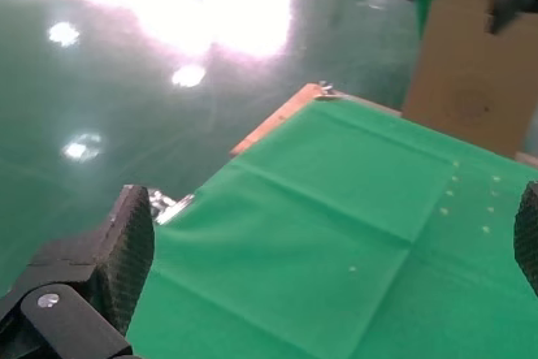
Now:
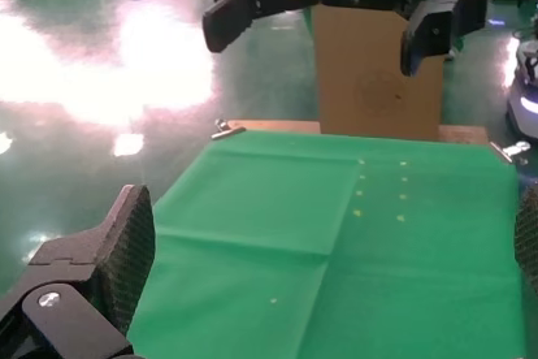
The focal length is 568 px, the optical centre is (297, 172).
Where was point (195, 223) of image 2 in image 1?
[288, 172]
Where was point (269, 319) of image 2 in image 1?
[346, 285]
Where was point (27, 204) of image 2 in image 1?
[95, 104]
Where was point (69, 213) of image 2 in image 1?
[135, 128]
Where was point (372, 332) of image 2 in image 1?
[441, 328]
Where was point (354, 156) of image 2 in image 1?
[448, 155]
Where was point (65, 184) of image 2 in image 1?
[134, 95]
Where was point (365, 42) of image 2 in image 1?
[471, 46]
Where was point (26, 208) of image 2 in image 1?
[92, 110]
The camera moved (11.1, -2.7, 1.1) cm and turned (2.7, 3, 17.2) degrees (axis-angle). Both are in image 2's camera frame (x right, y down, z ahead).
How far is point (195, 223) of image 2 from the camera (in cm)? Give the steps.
In image 1: (288, 172)
Lens distortion: small
With the camera's turn undone = (288, 172) rotated by (-2.7, -3, -17.2) degrees = (263, 206)
Disparity in x = 263 - 195 = 68 px
Pixels from centre = 263 - 297 = -34 px
Depth = (focal length * move right - pixels from centre * move ahead) / disparity = (568 * 11.1 - (-34) * 1.1) / 68 = (6304.8 - (-37.4)) / 68 = 6342.2 / 68 = 93.3 cm
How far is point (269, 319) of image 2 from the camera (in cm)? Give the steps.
In image 1: (346, 285)
Lens distortion: small
With the camera's turn undone = (346, 285) rotated by (-2.7, -3, -17.2) degrees = (352, 297)
Disparity in x = 352 - 269 = 83 px
Pixels from centre = 352 - 297 = 55 px
Depth = (focal length * move right - pixels from centre * move ahead) / disparity = (568 * 11.1 - 55 * 1.1) / 83 = (6304.8 - 60.5) / 83 = 6244.3 / 83 = 75.2 cm
